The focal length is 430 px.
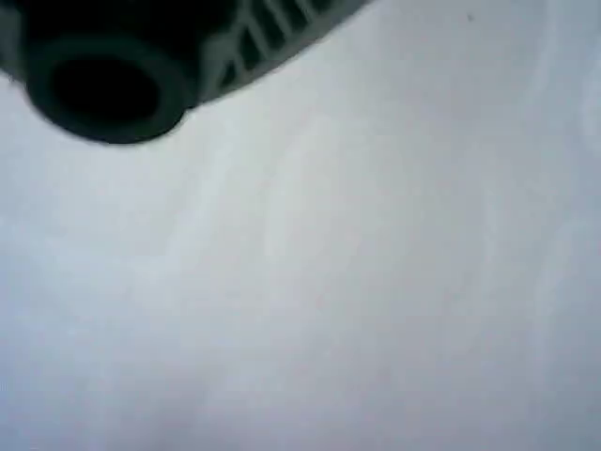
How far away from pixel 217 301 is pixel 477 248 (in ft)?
0.483

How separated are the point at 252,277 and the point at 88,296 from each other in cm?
9.4

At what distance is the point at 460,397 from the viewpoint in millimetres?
260

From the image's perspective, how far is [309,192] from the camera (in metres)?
0.225

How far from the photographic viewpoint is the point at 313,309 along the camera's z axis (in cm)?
24.5

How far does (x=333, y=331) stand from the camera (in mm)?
249

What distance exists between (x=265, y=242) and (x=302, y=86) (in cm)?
8.4

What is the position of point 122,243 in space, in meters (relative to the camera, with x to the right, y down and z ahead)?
(-0.095, 0.014, 0.235)

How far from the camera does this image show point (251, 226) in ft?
0.757

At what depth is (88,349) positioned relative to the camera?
254 millimetres

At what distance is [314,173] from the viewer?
0.222 metres

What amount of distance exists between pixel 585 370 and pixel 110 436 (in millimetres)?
295

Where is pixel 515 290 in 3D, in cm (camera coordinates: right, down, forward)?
(12.3, 4.0, 23.9)

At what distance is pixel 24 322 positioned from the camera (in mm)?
250
